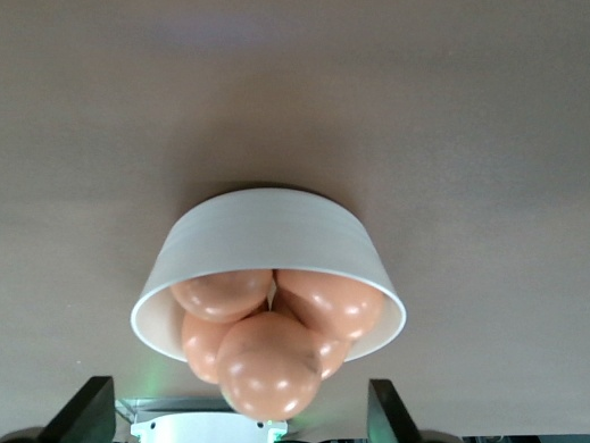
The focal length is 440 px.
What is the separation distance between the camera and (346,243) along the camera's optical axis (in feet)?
0.536

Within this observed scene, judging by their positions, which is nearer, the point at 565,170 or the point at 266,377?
the point at 266,377

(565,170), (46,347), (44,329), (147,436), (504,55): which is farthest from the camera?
(147,436)

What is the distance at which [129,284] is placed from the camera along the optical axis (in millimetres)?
246

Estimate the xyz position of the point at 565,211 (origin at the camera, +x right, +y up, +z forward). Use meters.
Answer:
(0.123, 0.004, 0.205)

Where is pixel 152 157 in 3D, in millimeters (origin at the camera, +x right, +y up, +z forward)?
(-54, 24, 164)

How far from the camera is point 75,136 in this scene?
15.3cm

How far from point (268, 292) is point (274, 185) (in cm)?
4.3

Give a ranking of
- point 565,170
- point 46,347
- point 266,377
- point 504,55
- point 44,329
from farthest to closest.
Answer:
1. point 46,347
2. point 44,329
3. point 565,170
4. point 266,377
5. point 504,55

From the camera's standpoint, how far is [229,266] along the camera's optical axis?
0.144 meters

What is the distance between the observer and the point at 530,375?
1.403ft

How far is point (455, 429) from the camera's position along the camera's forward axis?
2.147 feet

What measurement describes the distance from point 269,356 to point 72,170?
104mm

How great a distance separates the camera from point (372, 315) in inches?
6.86

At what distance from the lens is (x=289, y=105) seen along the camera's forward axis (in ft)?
0.484

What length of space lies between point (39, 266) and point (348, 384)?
310 millimetres

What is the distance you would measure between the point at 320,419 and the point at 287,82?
1.701 feet

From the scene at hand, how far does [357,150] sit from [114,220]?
11.2cm

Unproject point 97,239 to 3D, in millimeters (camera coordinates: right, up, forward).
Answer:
(-95, -8, 206)

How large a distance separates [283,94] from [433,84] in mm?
48

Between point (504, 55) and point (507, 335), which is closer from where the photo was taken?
point (504, 55)

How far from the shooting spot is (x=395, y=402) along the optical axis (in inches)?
5.10

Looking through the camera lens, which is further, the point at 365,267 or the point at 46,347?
the point at 46,347
